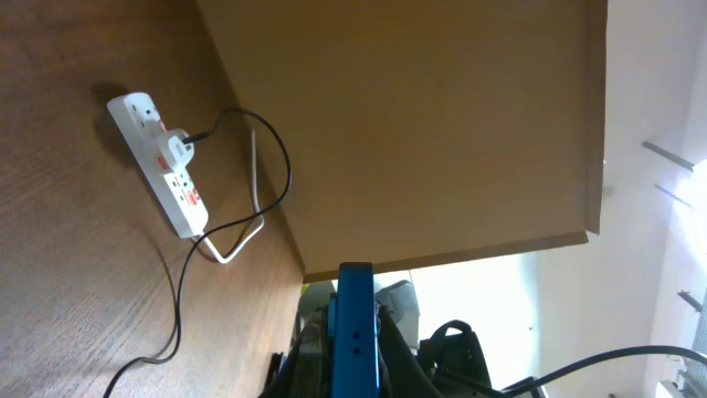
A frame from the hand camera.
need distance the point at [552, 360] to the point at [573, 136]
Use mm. 3295
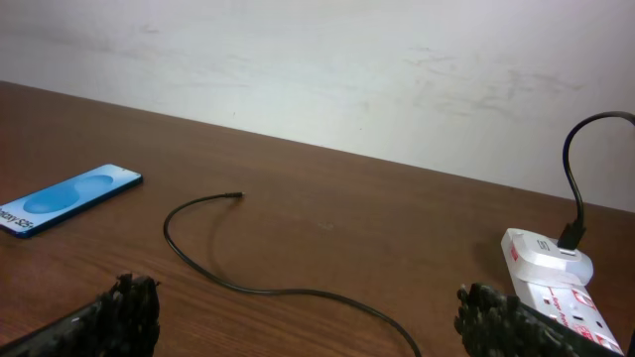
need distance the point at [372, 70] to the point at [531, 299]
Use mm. 412
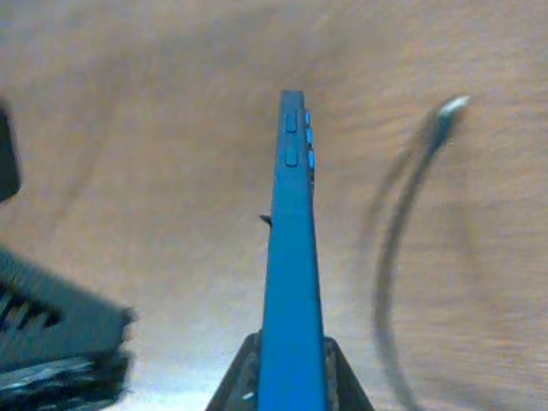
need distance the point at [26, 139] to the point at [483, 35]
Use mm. 415
